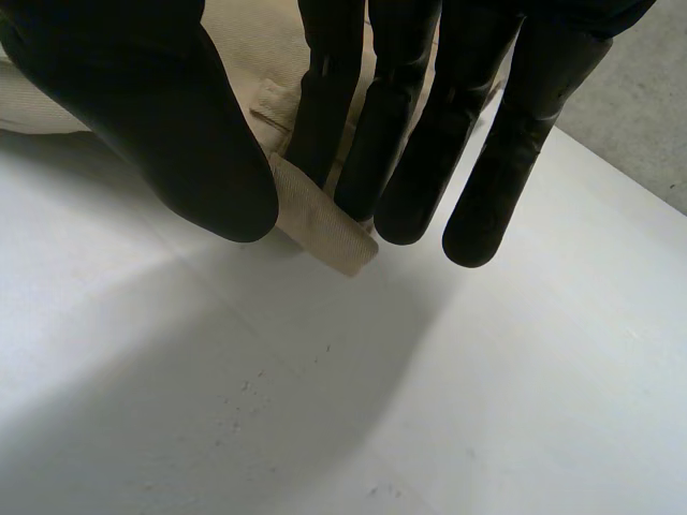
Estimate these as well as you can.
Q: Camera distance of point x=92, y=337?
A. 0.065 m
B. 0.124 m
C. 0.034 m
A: B
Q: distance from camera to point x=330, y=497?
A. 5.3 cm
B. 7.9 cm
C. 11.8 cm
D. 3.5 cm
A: C
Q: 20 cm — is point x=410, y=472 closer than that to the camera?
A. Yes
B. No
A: A
